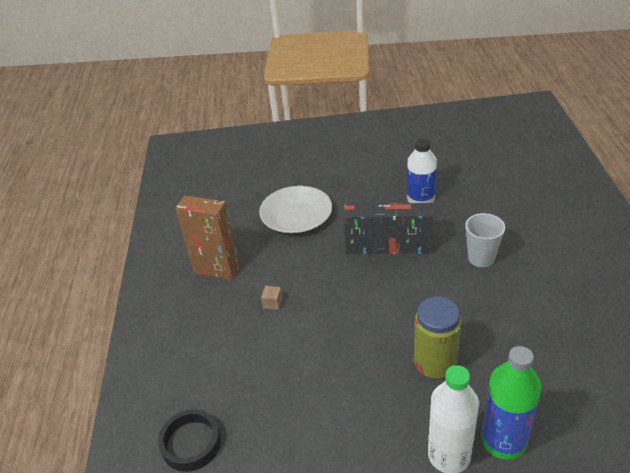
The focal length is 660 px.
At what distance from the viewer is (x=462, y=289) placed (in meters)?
1.22

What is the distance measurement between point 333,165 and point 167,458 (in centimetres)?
78.8

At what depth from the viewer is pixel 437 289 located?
122.2cm

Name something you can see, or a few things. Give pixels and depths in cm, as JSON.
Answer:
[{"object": "bottle", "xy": [511, 405], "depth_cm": 87.5}, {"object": "box", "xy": [208, 236], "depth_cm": 121.9}]

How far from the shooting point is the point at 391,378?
1084mm

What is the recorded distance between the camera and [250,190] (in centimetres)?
149.0

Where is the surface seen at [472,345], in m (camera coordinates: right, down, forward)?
(0.266, 0.185, 1.121)

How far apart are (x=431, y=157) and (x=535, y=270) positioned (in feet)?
0.99

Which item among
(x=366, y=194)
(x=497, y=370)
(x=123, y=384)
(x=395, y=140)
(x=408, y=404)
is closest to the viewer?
(x=497, y=370)

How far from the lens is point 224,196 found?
58.32 inches

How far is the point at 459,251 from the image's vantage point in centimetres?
129.0

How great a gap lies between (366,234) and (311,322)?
0.685 feet

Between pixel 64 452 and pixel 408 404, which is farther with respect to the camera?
pixel 64 452

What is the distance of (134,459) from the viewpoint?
1.01m

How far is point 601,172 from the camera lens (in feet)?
4.71

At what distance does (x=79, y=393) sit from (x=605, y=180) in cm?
173.0

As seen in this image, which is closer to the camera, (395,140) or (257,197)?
(257,197)

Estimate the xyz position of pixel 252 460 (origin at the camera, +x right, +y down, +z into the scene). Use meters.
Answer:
(-0.094, 0.338, 0.995)
